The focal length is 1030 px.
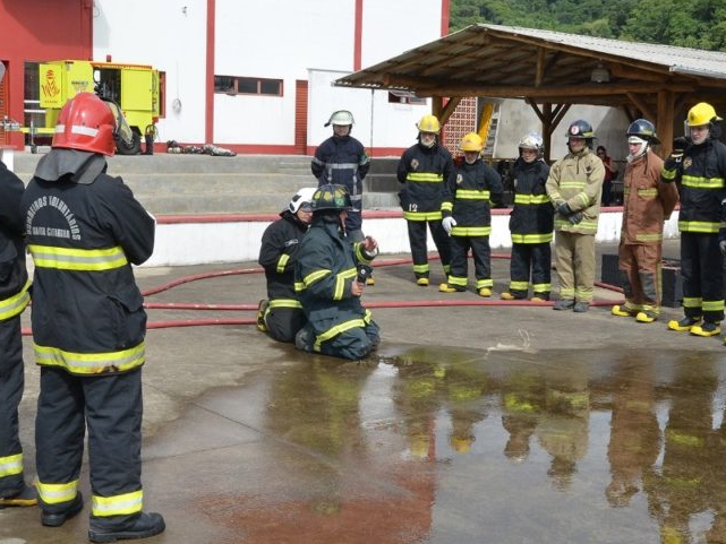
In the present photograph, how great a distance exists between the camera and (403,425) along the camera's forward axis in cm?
618

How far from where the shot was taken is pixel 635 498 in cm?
499

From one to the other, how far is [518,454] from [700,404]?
184cm

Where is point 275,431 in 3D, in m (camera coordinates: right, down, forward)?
(-0.51, 0.93, 6.02)

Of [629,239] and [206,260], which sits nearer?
[629,239]

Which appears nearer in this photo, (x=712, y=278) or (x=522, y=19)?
(x=712, y=278)

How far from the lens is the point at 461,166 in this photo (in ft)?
38.4

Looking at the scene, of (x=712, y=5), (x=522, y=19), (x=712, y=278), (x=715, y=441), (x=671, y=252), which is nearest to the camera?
(x=715, y=441)

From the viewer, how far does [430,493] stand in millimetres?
5005

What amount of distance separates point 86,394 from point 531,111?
27.6 metres

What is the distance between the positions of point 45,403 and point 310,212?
402cm

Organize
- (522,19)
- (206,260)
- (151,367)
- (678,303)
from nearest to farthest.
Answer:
(151,367) → (678,303) → (206,260) → (522,19)

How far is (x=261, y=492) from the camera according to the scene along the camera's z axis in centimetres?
497

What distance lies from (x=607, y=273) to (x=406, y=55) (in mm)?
8817

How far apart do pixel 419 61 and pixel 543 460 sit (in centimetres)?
1597

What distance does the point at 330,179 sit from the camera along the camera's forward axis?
12118 millimetres

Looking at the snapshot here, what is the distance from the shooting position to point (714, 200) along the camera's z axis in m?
9.25

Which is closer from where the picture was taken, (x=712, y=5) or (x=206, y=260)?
(x=206, y=260)

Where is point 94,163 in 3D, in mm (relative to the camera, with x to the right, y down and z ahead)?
(-1119, -453, 4291)

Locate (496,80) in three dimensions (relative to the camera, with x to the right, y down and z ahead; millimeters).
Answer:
(2934, -4204, 22737)

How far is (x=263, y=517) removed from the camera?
4637mm

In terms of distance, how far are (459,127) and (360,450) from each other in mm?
26589

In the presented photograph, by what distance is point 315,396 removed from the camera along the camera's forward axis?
6.84 m
